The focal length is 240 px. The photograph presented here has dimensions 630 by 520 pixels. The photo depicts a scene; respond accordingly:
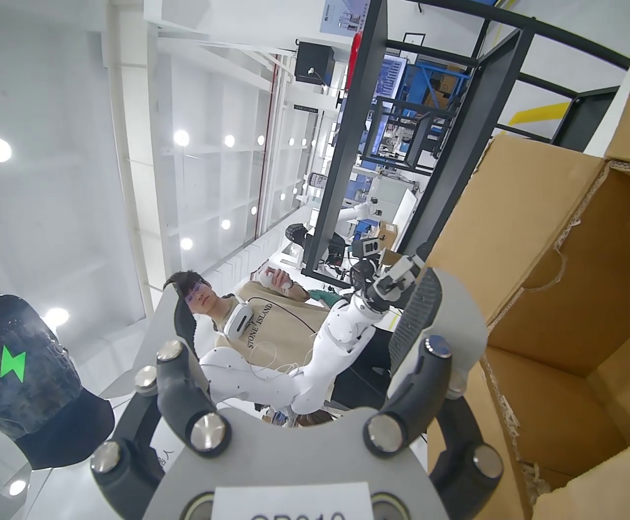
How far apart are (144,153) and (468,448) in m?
3.944

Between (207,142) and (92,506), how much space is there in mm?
4699

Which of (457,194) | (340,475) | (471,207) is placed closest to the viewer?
(340,475)

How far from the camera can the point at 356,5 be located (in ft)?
8.145

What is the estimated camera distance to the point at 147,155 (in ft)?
9.886

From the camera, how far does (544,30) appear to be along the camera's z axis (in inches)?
14.88

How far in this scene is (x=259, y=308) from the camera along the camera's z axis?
3.515 feet

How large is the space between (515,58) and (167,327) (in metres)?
0.772

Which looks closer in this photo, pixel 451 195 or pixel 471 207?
pixel 471 207

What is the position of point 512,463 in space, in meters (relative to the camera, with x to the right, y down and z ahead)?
(0.165, 0.165, 0.179)

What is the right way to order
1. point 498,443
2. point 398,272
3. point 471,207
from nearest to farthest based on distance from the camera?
1. point 498,443
2. point 471,207
3. point 398,272

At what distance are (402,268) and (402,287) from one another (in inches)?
1.40

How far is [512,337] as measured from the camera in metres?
0.275

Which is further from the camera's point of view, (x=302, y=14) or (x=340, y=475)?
(x=302, y=14)

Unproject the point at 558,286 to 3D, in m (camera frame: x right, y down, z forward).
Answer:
(0.260, 0.028, 0.235)

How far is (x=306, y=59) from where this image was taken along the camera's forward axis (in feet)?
9.615

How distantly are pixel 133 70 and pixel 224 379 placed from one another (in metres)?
3.842

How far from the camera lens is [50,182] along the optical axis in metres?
2.360

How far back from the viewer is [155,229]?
3.402m

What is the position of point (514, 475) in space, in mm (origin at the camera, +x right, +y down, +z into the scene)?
(162, 170, 172)

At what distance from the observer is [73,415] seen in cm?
34.5

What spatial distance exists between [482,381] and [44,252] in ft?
12.669

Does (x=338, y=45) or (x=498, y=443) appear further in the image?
(x=338, y=45)
